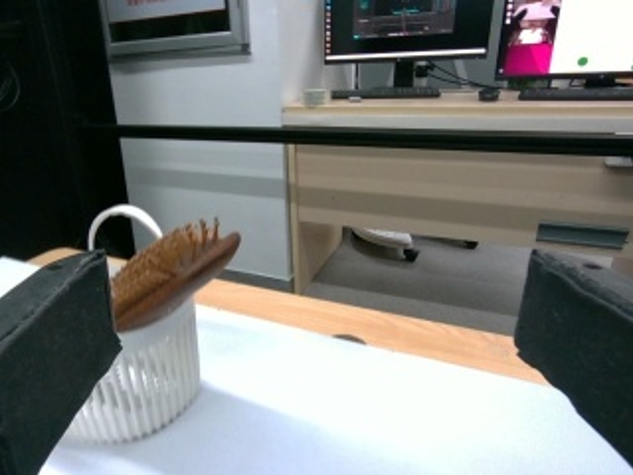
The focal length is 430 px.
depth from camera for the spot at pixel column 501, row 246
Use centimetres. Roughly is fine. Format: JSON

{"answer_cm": 212}

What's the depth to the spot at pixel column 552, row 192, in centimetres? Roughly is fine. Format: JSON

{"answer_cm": 129}

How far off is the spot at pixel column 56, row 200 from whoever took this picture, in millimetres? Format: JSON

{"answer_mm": 1540}

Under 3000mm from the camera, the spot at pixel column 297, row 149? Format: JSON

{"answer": true}

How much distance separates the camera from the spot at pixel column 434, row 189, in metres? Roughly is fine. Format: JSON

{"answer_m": 1.40}

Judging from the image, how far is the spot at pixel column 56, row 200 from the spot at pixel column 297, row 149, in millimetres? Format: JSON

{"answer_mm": 934}

